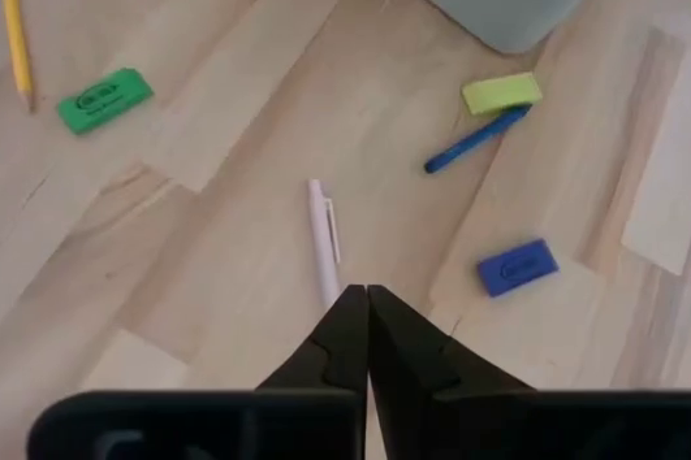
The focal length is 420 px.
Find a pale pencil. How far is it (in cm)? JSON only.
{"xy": [29, 102], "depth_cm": 23.9}
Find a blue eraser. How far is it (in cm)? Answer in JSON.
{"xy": [509, 270], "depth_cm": 24.0}
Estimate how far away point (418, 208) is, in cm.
24.9
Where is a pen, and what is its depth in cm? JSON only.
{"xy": [509, 117], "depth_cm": 26.8}
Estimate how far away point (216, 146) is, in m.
0.246
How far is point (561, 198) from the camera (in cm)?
26.2
